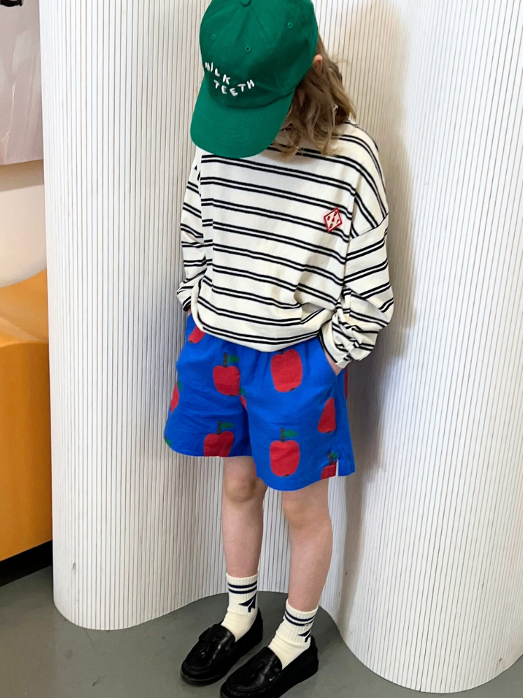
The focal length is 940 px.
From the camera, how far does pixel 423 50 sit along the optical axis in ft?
5.31

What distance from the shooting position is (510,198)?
160 cm

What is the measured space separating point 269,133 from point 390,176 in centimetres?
34

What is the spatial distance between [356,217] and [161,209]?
16.2 inches

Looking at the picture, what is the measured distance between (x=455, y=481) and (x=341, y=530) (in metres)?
0.36

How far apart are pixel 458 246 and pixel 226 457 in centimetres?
61

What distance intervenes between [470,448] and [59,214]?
896 mm

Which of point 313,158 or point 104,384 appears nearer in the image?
point 313,158

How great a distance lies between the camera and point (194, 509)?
2110mm

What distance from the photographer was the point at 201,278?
5.79ft

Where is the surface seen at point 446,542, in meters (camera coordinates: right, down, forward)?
(0.36, 0.37, 1.84)

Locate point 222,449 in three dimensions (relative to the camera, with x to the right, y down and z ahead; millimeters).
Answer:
(-76, 195, 1823)

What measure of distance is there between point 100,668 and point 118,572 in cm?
20

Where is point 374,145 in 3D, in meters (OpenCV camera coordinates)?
(0.20, -0.36, 1.64)

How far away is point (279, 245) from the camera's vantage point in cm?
162

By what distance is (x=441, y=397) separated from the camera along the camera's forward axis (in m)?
1.75

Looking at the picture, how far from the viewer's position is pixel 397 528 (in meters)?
1.87

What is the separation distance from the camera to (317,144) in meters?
1.54

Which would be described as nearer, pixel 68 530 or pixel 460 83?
pixel 460 83

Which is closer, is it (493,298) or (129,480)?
(493,298)

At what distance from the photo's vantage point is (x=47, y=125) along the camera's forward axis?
175 cm
